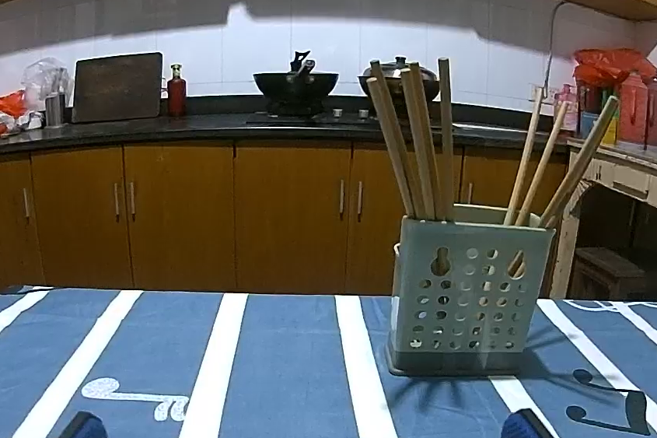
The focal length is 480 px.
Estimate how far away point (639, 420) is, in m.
0.34
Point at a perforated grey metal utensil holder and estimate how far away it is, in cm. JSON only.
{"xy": [465, 278], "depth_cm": 38.8}
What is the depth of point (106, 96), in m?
1.90
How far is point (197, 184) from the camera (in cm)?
155.2
